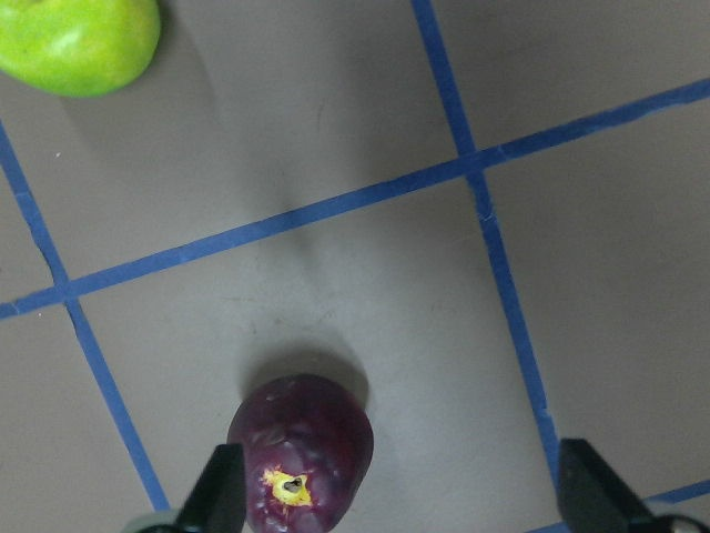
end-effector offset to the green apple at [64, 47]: 13 cm left, then 14 cm up, then 7 cm forward
